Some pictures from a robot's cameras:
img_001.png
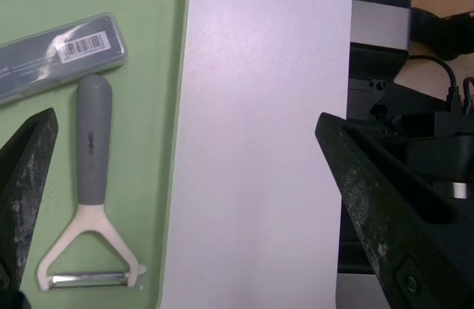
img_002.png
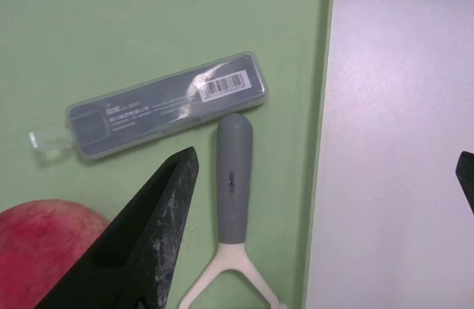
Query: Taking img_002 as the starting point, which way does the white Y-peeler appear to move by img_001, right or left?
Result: left
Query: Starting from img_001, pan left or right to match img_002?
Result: left
